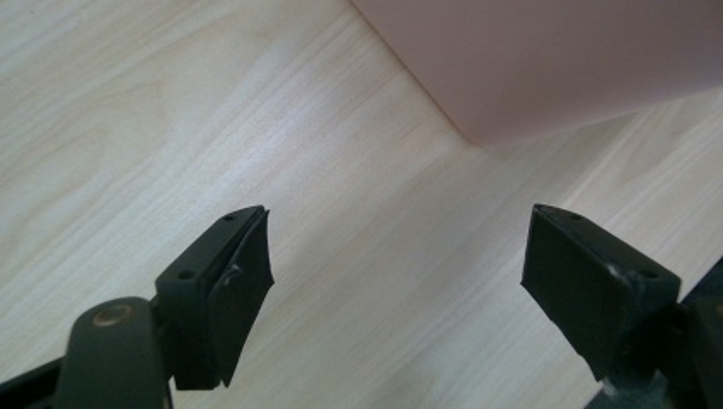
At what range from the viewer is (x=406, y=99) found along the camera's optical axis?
17.7 cm

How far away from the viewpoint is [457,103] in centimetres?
16.2

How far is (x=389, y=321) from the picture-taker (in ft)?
0.577

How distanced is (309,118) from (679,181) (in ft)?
0.662

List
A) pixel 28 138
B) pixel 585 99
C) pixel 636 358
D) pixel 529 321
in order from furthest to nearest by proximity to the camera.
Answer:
1. pixel 529 321
2. pixel 28 138
3. pixel 585 99
4. pixel 636 358

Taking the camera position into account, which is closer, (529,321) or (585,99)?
(585,99)

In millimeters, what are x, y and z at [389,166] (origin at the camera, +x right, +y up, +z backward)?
(13, 18, -175)

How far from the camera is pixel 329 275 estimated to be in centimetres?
17.1

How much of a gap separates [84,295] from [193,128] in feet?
0.276

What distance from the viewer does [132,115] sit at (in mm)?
158

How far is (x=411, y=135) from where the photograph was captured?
0.177m

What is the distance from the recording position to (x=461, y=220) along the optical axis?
18.1cm

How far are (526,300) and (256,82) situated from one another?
6.62 inches

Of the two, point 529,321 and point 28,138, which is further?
point 529,321

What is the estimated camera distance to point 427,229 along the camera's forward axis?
17.9 cm

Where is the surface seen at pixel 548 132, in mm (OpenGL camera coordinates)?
(72, 28, -142)

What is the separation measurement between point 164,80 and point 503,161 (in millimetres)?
162

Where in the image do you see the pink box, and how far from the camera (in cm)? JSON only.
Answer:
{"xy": [546, 58], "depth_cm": 11.0}
